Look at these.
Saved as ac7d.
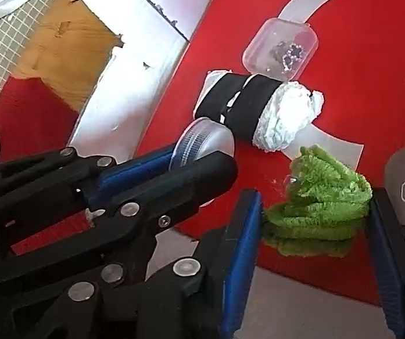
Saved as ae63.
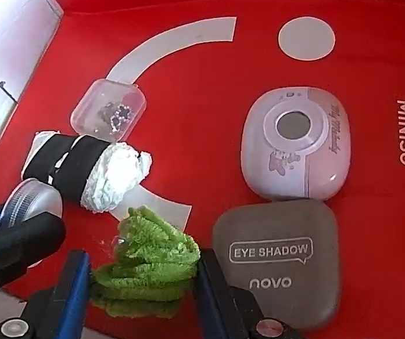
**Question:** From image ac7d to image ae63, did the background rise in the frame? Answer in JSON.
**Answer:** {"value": "no"}

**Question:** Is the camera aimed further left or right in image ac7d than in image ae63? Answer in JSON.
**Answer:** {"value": "left"}

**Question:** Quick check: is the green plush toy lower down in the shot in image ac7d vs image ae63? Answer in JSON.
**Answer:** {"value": "no"}

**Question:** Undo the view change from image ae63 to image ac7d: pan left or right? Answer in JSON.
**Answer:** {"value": "right"}

